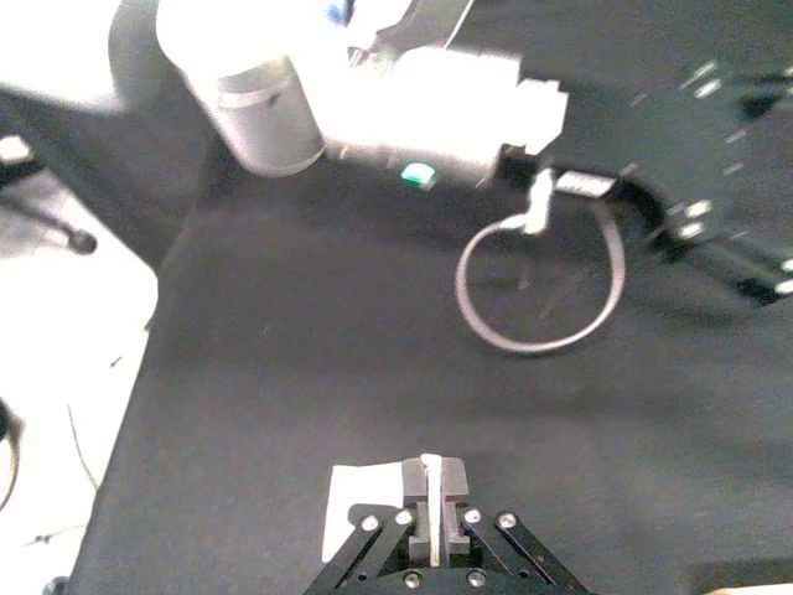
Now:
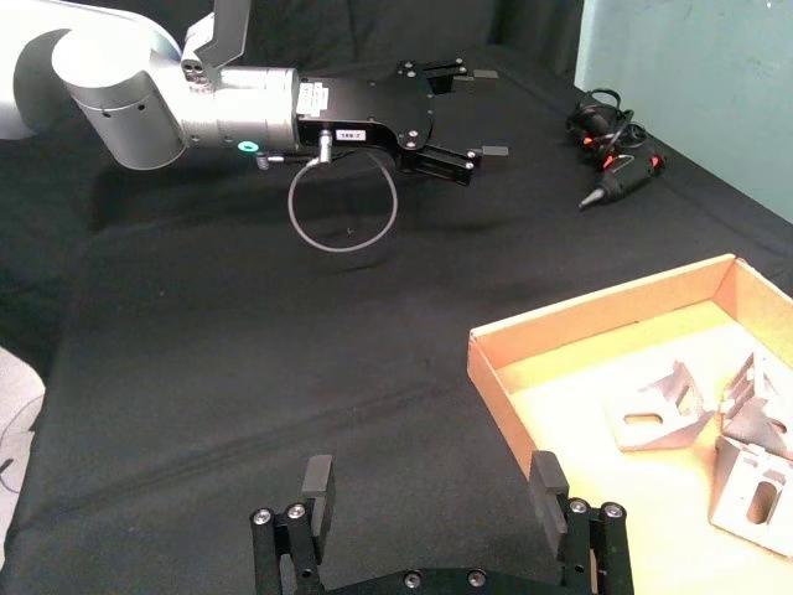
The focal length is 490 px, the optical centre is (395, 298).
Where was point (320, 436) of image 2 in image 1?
out of view
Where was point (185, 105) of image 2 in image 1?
[338, 101]
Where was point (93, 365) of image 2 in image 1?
[169, 425]
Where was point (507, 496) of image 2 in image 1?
out of view
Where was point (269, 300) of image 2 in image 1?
[401, 378]
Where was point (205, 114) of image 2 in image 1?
[365, 118]
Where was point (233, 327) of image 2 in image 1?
[348, 413]
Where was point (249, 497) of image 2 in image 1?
out of view
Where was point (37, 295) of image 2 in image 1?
[158, 209]
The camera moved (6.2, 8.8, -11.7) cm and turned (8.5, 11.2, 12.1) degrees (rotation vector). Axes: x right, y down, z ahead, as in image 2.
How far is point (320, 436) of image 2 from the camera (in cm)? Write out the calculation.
Same point in image 1: out of view, so can't triangulate
Depth ≈ 29.5 cm
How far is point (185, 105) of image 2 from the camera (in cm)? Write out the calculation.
Same point in image 1: (338, 101)
Lens distortion: small
With the camera's turn undone = (338, 101) rotated by (-8.5, -11.2, -12.1) degrees = (209, 200)
Parallax in y = 200 - 105 = 95 px
Pixels from centre = 200 - 298 = -98 px
Depth = (focal length · move down - pixels from centre · move ahead) / parallax = (490 · 8.8 - (-98) · (-11.7)) / 95 = (4312 - 1146.6) / 95 = 3165.4 / 95 = 33.3 cm
